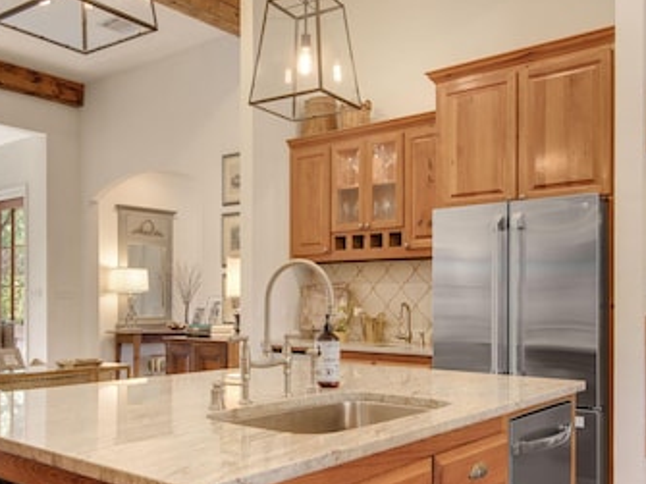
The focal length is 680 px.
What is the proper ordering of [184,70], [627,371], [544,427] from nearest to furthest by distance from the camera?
[544,427]
[627,371]
[184,70]

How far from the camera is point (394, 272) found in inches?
193

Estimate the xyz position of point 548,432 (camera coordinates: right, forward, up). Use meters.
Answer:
(0.75, 2.34, -0.65)

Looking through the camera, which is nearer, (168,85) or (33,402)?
(33,402)

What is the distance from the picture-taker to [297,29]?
9.67 feet

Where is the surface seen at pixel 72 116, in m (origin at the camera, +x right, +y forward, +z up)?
(-2.81, 7.46, 1.40)

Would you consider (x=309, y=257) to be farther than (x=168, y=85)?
No

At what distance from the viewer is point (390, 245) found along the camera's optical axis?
460 centimetres

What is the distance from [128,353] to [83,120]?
2.67m

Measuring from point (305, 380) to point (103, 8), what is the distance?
1.44 metres

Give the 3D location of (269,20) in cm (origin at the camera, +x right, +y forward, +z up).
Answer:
(-24, 303, 96)

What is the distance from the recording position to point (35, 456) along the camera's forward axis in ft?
4.35

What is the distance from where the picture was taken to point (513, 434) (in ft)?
6.96

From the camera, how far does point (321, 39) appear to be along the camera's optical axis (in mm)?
2890

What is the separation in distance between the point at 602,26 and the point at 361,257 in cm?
197

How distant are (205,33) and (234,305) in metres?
2.48

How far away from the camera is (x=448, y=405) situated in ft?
6.50

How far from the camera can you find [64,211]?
726cm

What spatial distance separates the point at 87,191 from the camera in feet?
24.1

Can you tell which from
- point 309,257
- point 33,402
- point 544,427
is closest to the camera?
point 33,402

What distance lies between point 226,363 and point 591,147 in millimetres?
3186

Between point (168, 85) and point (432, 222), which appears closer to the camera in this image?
point (432, 222)

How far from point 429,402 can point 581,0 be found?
10.5 ft
